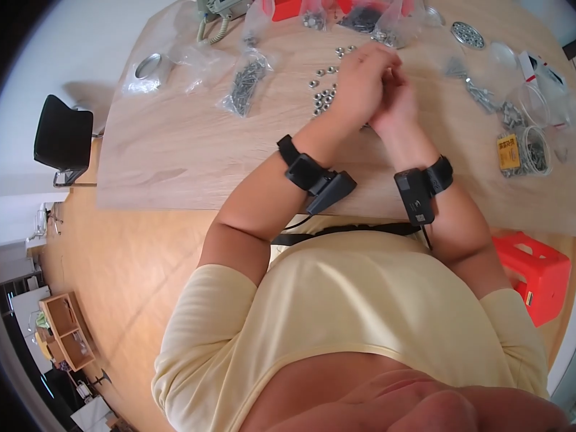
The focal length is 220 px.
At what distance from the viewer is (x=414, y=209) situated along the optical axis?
0.224 meters

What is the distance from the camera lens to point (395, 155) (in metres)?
0.248

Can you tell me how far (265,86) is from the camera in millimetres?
356

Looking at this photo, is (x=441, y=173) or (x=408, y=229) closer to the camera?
(x=441, y=173)

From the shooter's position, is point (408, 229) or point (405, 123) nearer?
point (405, 123)

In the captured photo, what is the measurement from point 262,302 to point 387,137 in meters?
0.244

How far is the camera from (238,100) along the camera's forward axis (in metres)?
0.367

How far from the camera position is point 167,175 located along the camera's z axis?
42.1 centimetres

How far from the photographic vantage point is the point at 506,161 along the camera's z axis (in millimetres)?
225

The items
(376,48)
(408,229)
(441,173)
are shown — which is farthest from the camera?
(408,229)

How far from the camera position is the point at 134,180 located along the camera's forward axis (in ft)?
1.483

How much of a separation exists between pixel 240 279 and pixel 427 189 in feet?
0.783

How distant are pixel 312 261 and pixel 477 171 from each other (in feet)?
1.049

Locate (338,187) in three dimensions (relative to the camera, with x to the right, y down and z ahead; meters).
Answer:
(0.063, -0.036, 0.270)

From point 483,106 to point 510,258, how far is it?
72.4 centimetres

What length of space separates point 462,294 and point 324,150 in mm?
213

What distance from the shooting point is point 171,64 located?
0.411m

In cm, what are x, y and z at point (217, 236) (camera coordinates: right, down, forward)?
(-9.2, 2.6, 27.9)

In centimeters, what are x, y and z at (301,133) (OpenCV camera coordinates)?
(1.4, -9.8, 25.0)

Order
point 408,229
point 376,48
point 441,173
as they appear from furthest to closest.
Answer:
point 408,229 > point 441,173 > point 376,48

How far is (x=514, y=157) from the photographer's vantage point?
19.9 cm

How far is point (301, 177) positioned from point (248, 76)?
0.260 m
